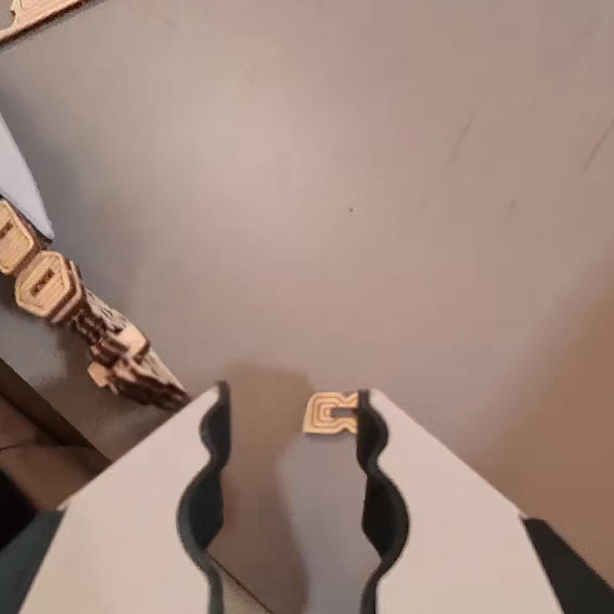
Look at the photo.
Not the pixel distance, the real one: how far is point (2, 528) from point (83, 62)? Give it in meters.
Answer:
0.192 m
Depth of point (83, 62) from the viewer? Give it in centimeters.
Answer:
26.6 cm
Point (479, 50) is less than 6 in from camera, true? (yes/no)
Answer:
No
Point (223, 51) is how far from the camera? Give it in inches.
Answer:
9.7 in
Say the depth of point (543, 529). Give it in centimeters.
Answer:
8.6 cm
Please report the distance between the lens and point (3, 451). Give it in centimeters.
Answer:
28.4 cm
